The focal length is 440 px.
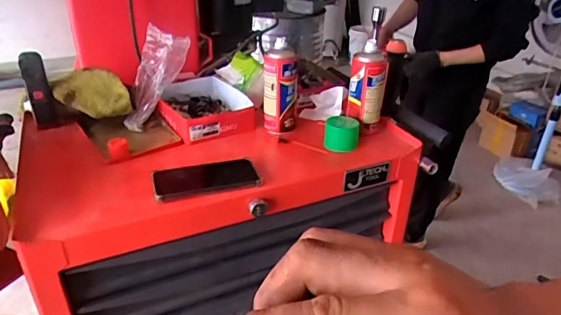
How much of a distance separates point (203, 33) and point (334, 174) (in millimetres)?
564

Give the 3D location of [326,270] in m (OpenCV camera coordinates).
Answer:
(0.020, 0.051, 0.195)

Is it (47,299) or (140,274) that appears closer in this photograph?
(47,299)

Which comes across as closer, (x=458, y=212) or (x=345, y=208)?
(x=345, y=208)

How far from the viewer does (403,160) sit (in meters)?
0.810

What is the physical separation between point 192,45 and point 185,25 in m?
0.048

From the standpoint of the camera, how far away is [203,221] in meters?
0.676

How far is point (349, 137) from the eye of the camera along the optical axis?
0.795 m

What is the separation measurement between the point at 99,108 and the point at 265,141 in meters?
0.321

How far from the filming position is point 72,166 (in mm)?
737

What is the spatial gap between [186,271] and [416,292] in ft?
2.006

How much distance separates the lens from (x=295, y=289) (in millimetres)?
198

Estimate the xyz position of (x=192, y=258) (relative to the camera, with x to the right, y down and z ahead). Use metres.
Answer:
(-0.145, 0.168, 0.724)

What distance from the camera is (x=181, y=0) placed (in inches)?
39.64

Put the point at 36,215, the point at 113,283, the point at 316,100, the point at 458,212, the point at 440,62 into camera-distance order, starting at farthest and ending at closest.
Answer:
the point at 458,212, the point at 440,62, the point at 316,100, the point at 113,283, the point at 36,215

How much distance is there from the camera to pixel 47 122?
2.886 ft

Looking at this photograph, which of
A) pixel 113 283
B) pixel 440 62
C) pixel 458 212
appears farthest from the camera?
pixel 458 212

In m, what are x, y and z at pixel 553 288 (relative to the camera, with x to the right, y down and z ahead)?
(0.153, 0.074, 0.245)

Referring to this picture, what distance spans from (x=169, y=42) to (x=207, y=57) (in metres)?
0.309

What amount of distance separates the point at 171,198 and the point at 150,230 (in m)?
0.056

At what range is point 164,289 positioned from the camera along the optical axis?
738 mm

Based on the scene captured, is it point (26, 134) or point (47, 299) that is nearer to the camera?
point (47, 299)

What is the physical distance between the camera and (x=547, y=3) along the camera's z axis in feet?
7.762
